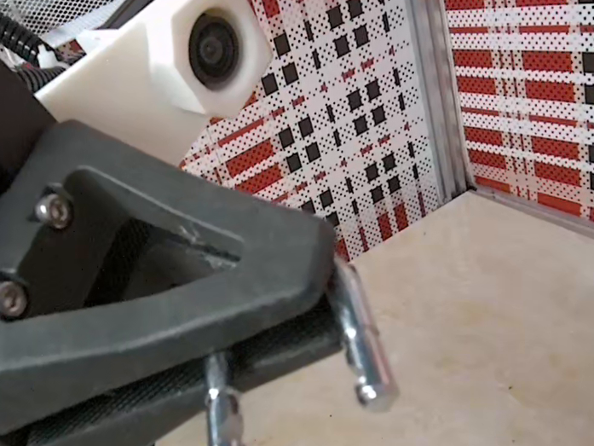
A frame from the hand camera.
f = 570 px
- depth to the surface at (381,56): 0.820 metres
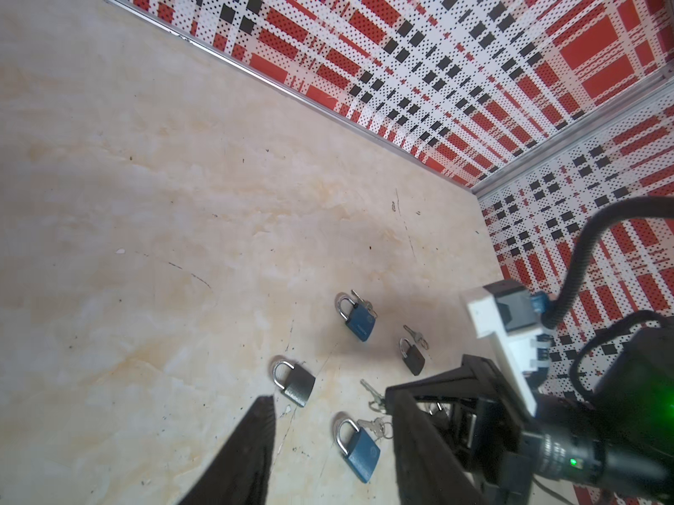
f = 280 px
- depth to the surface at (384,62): 0.534 metres
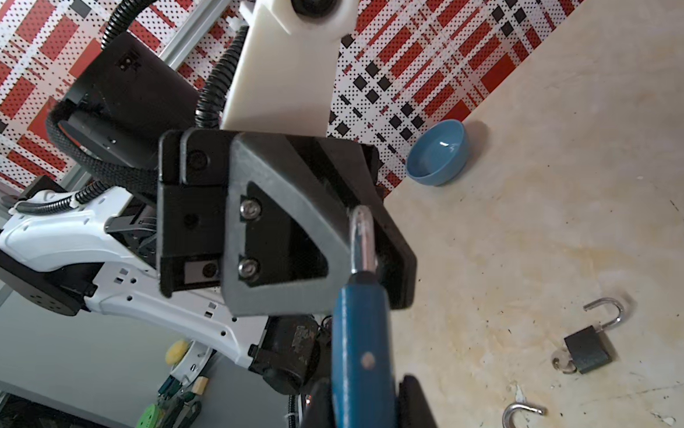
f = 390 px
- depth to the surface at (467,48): 0.697 metres
